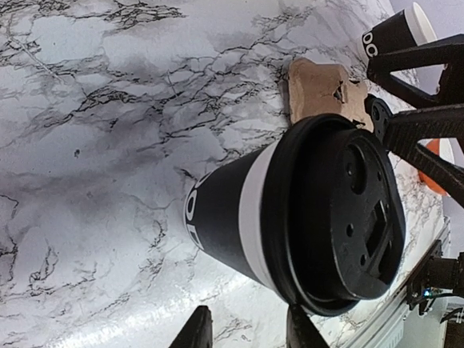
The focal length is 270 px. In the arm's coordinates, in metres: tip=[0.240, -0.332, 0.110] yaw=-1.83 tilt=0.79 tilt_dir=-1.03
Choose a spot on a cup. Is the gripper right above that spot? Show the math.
Cup: at (302, 214)
Where the gripper would land: (165, 265)
Error right in the picture ≈ 0.007 m
Error up in the picture ≈ 0.039 m
Picture right, in the arm's axes = (cos(yaw), sin(yaw)) = (cos(-1.83), sin(-1.83)) = (-0.256, -0.967)
Picture up, in the arm's axes = (-sin(yaw), cos(yaw)) = (0.967, -0.256)
Move = error right · picture right + error up · picture up = 0.007 · (-0.256, -0.967) + 0.039 · (0.967, -0.256) = (0.036, -0.017) m
Goal = tip + move = (0.240, -0.332) + (0.036, -0.017) = (0.276, -0.349) m
Distance to move = √(0.036² + (-0.017)²) = 0.040 m
Lined up (within 0.02 m)? 0.040 ≥ 0.02, so no
